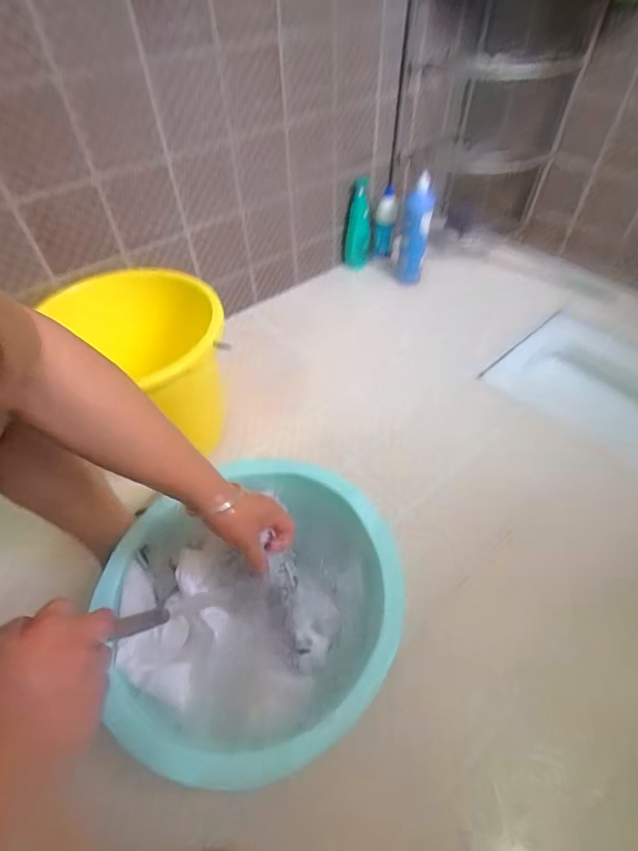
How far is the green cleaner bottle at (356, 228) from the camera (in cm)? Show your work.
Edges: (363, 176), (353, 268)
Physical span: about 25.8 cm
Apparent span = sqrt((363 - 353)^2 + (268 - 176)^2) = 93 px
Focal length: about 430 px
Distance from the camera = focal length * physical span / apparent span = 430 * 25.8 / 93 = 119.3 cm
